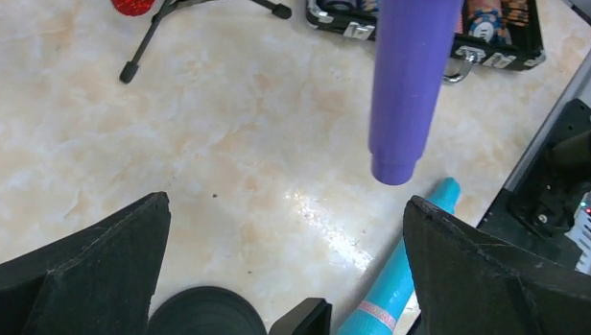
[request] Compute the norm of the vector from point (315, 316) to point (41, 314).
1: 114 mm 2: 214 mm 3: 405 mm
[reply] 1
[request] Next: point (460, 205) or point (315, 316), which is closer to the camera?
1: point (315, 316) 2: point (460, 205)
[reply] 1
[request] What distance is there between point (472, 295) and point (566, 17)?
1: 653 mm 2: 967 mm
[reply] 1
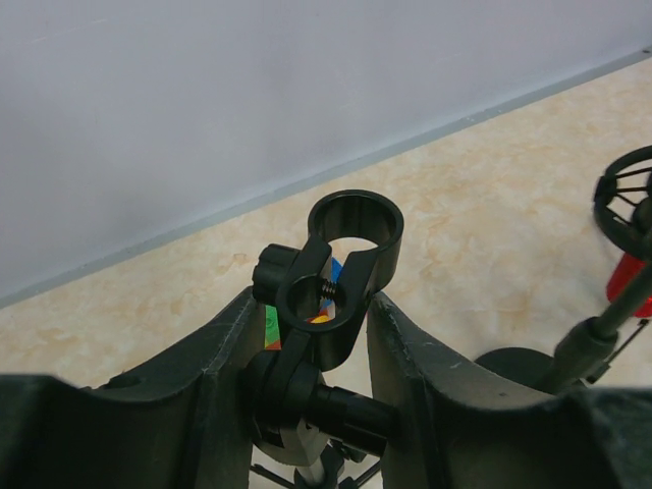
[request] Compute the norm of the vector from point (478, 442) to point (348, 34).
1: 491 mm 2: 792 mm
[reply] 1
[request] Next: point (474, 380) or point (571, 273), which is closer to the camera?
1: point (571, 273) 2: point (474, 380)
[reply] 2
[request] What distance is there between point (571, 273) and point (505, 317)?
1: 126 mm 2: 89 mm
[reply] 2
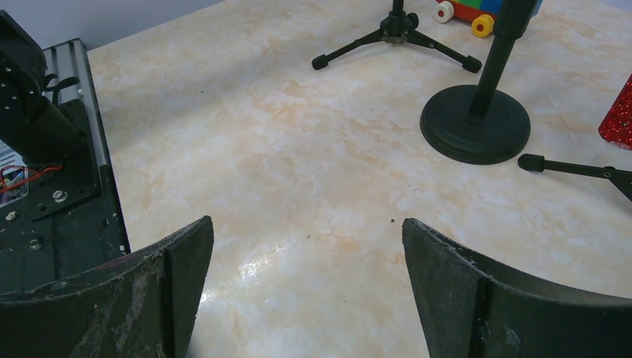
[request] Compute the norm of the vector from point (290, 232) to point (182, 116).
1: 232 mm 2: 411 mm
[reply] 1
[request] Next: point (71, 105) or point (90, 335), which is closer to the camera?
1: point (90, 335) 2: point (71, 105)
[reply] 1
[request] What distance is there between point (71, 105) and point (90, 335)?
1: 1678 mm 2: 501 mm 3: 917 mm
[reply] 2
